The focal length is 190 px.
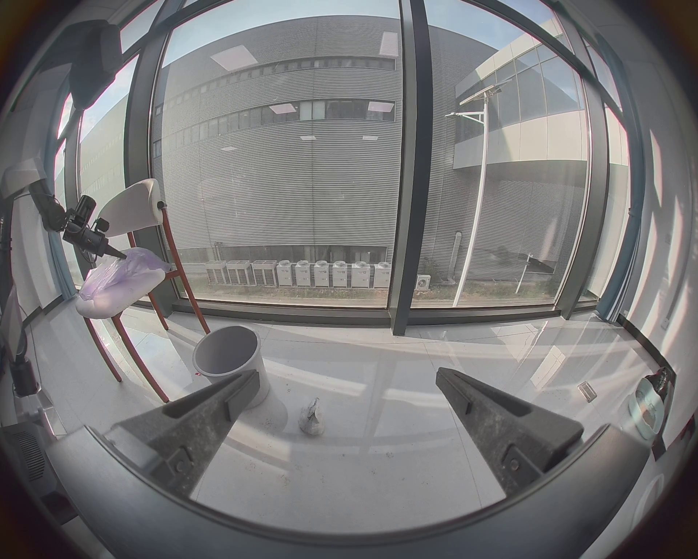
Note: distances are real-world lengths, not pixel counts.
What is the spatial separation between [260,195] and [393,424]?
1.066 m

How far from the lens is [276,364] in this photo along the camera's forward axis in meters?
0.742

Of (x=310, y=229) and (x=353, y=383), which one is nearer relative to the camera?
(x=353, y=383)

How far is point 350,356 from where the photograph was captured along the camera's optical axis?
79.5 cm

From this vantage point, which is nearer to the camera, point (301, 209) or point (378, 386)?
point (378, 386)

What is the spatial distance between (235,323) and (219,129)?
3.305 ft

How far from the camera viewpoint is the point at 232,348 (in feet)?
1.980

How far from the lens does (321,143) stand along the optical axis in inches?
27.68

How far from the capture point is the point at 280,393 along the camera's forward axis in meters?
0.615

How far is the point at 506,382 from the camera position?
60.4 cm

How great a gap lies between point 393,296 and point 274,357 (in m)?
0.629

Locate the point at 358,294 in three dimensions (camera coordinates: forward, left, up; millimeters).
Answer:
(1020, -63, -85)

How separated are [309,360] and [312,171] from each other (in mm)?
820

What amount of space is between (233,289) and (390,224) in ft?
3.085

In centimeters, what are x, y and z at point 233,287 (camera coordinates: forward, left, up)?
(101.2, 66.8, -4.8)

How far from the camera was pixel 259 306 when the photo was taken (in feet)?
3.390

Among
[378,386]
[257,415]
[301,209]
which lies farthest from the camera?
[301,209]

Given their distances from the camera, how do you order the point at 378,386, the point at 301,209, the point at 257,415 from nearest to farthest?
the point at 257,415, the point at 378,386, the point at 301,209

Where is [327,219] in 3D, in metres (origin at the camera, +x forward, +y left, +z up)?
(0.854, 0.091, 0.275)

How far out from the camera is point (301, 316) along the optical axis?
3.208 ft

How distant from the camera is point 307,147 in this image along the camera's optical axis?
71.0 centimetres

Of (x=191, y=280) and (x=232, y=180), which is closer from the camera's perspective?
(x=232, y=180)

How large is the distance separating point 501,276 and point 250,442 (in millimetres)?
1423
